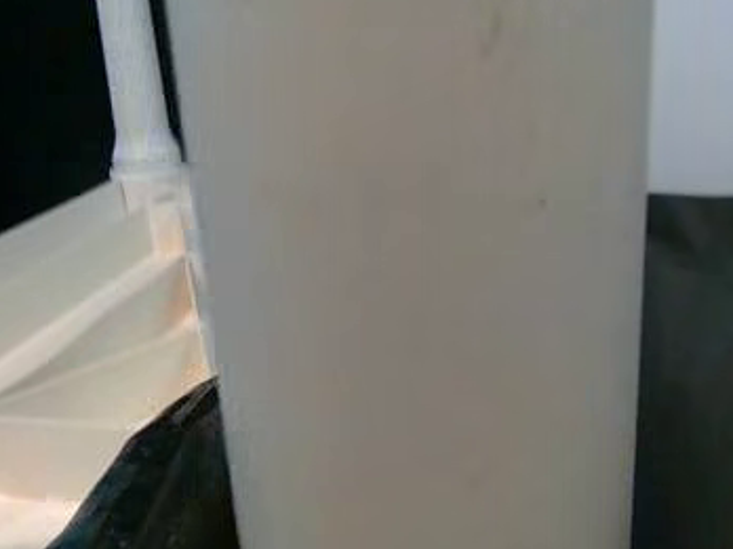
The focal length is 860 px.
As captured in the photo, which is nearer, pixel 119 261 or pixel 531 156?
pixel 531 156

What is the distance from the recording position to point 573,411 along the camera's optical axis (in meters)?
0.06

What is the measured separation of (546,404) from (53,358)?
14.20 inches

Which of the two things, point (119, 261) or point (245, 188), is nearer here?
point (245, 188)

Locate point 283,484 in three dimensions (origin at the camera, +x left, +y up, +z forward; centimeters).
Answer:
(0.6, -1.6, 6.5)

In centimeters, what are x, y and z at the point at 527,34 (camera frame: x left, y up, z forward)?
(-1.1, 1.6, 5.5)

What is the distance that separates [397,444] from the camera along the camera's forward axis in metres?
0.06

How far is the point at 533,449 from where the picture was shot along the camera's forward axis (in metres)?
0.06

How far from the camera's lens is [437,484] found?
6.1cm

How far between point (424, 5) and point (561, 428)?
0.03 metres

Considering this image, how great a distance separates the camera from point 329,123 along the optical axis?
0.187ft

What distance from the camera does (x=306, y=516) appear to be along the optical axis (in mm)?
65

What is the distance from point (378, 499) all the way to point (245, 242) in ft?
0.07

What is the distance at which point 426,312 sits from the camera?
0.192ft

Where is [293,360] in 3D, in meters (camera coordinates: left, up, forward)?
(0.005, -0.006, 0.061)

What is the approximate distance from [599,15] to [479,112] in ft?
0.04

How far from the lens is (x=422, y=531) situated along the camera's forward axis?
0.205 ft

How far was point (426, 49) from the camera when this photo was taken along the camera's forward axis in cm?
5.5

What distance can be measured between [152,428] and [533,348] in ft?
0.12
